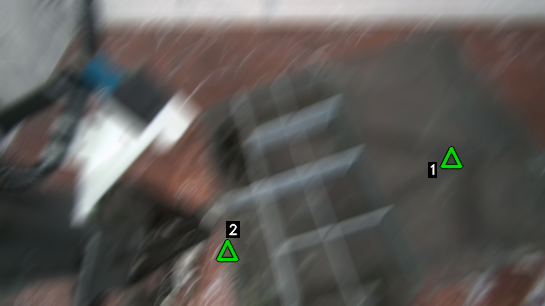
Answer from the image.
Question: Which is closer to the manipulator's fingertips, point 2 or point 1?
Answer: Point 2.

